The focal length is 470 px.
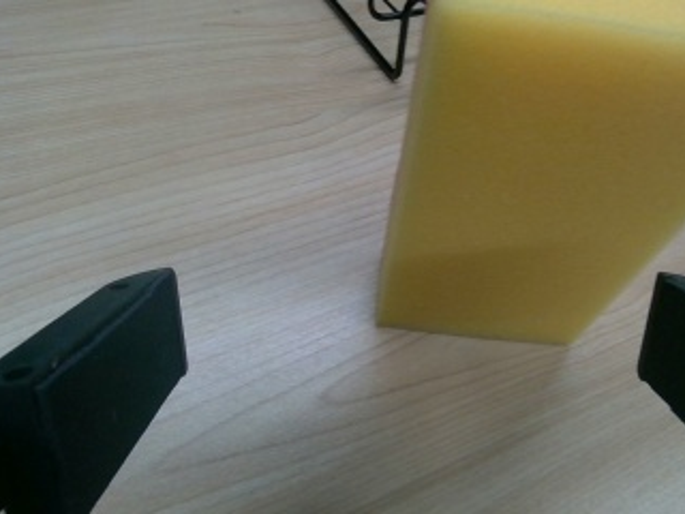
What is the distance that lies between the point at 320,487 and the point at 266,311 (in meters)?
0.059

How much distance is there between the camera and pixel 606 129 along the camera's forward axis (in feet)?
0.295

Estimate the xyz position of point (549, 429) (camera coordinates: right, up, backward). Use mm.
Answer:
(66, -55, -144)

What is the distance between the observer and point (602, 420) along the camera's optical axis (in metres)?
0.147

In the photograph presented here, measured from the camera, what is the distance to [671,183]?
0.320ft

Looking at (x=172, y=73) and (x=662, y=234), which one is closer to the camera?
(x=662, y=234)

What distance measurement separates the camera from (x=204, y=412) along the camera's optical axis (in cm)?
14.2

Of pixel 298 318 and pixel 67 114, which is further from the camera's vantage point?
pixel 67 114

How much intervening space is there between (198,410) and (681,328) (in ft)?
0.414

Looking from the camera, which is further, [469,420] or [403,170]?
[469,420]

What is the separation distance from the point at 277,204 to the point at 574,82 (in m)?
0.129

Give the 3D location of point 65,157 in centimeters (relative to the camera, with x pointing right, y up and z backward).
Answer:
(-11.6, 4.2, -20.0)

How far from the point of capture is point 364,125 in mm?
224

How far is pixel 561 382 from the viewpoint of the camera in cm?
15.4

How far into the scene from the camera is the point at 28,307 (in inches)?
6.29

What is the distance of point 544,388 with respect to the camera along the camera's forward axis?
152 mm

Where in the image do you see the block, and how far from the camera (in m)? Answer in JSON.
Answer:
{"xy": [572, 170], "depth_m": 0.099}

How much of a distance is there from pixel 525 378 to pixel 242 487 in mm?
95
